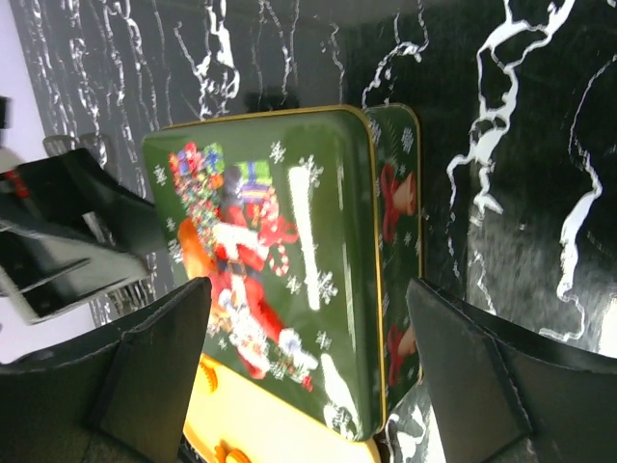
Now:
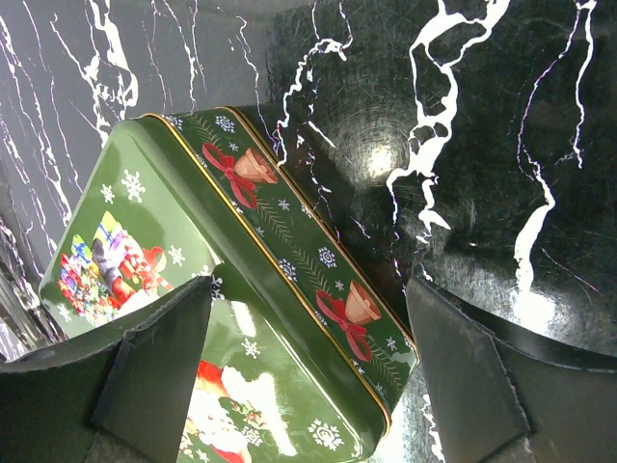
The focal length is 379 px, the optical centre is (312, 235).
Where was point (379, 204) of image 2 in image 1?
[439, 188]
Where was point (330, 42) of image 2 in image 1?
[408, 46]
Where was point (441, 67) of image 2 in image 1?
[503, 68]
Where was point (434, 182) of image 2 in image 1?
[490, 170]
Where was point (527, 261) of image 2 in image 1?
[572, 246]
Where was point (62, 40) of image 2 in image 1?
[182, 42]
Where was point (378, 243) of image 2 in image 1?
[435, 224]
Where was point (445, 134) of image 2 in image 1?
[504, 127]
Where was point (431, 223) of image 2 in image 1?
[484, 207]
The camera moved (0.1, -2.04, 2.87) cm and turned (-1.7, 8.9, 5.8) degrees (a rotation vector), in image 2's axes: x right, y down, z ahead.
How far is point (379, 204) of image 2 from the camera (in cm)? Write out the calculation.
In image 1: (439, 188)
Lens distortion: small
With the camera's turn undone = (439, 188) rotated by (1.7, -8.9, -5.8) degrees = (371, 169)
Parallax in y = 169 - 204 = -35 px
Pixels from centre = 169 - 235 = -66 px
Depth = (focal length × move down - pixels from centre × move ahead) / parallax = (379 × (-2.04) - (-66) × 2.87) / (-35) = (-773.16 - (-189.42)) / (-35) = -583.74 / (-35) = 16.7 cm
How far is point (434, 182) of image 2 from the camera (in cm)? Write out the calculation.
In image 1: (490, 170)
Lens distortion: small
With the camera's turn undone = (490, 170) rotated by (1.7, -8.9, -5.8) degrees = (416, 148)
Parallax in y = 148 - 182 = -34 px
Pixels from centre = 148 - 235 = -87 px
Depth = (focal length × move down - pixels from centre × move ahead) / parallax = (379 × (-2.04) - (-87) × 2.87) / (-34) = (-773.16 - (-249.69)) / (-34) = -523.47 / (-34) = 15.4 cm
